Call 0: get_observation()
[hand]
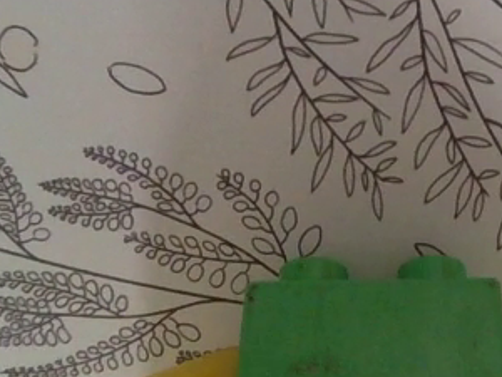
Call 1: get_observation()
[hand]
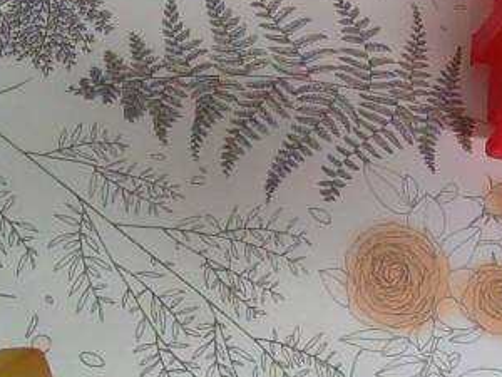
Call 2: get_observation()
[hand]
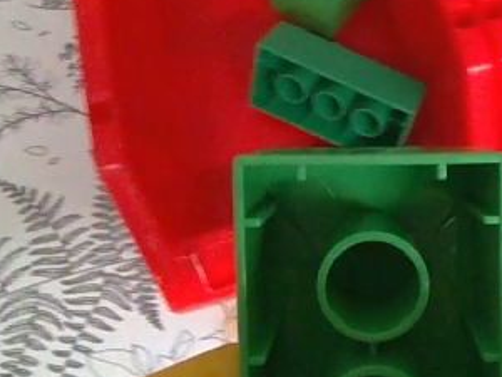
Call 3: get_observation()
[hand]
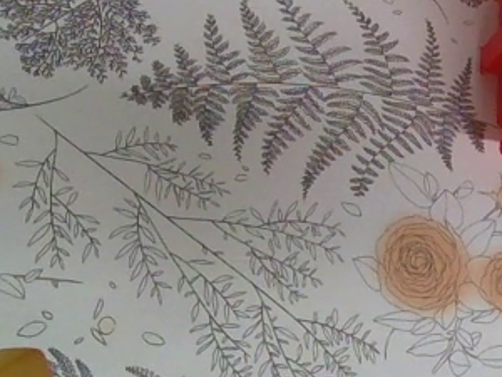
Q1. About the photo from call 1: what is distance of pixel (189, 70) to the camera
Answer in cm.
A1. Approximately 25.9 centimetres.

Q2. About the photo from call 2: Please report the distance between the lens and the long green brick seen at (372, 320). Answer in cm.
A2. Approximately 7.8 centimetres.

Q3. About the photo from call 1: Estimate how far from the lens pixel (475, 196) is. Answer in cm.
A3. Approximately 25.4 centimetres.

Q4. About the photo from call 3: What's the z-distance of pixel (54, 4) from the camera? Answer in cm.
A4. Approximately 28.4 centimetres.

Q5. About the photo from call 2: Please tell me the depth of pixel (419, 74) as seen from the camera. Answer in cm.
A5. Approximately 24.4 centimetres.

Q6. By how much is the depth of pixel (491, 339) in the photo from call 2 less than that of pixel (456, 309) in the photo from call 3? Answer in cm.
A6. 18.4 centimetres.

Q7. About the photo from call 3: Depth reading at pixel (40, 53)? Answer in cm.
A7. Approximately 27.5 centimetres.

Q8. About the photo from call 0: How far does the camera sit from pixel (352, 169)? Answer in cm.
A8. Approximately 8.9 centimetres.

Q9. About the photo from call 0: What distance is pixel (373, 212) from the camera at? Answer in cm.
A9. Approximately 9.0 centimetres.

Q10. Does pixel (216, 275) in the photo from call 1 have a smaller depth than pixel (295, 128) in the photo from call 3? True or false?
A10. True.

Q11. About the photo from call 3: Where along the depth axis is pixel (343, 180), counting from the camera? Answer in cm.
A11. Approximately 27.2 centimetres.

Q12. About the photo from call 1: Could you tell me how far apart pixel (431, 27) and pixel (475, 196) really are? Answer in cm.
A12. Approximately 7.9 centimetres.

